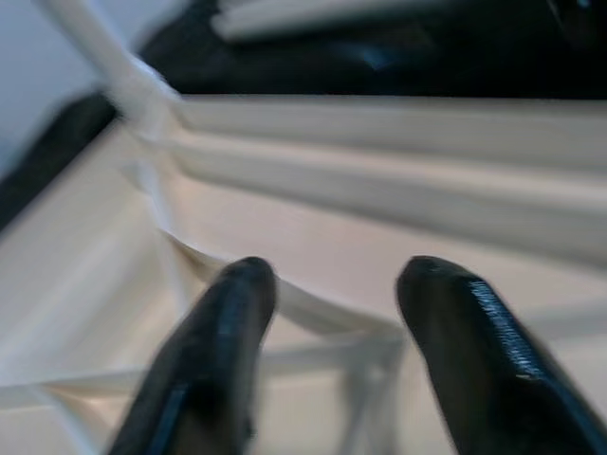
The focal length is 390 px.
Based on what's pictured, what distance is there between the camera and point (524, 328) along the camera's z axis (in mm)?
67

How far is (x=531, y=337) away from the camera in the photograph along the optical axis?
0.213 feet

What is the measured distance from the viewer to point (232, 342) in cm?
6.6

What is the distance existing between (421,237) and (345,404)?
6.8 cm

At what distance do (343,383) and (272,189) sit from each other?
0.357 feet

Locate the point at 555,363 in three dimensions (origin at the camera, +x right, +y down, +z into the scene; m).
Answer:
(0.040, 0.022, 0.062)

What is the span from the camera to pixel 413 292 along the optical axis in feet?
0.306

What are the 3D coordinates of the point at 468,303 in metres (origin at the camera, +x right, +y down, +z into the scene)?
(0.029, 0.014, 0.070)

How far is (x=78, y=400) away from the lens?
6.70 inches

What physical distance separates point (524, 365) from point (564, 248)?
8.5cm

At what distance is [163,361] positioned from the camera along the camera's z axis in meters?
0.064

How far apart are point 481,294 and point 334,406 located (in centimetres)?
8.0

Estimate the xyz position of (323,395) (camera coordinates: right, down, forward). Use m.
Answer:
(0.006, 0.058, 0.134)

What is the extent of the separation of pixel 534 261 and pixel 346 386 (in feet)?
0.251

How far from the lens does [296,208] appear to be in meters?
0.193

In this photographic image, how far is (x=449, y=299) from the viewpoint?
75mm

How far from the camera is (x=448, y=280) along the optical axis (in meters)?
0.078
